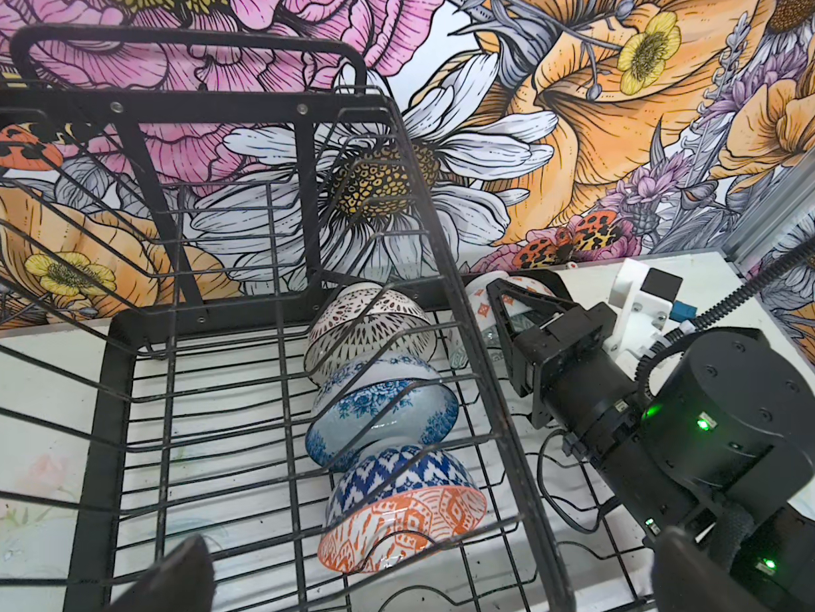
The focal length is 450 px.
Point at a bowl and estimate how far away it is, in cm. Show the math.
Position in the image: (431, 507)
Opposite edges: (324, 530), (466, 469)
Size in pixels = sqrt((466 - 324)**2 + (530 - 469)**2) = 155 px
Real size ~ 9.4 cm
Depth = focal length * real size / size in pixels = 450 * 9.4 / 155 = 27.3 cm
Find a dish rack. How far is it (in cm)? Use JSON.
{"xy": [187, 449], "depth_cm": 37.4}
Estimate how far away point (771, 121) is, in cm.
51.1
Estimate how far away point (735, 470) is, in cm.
21.2
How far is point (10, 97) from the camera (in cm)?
21.6
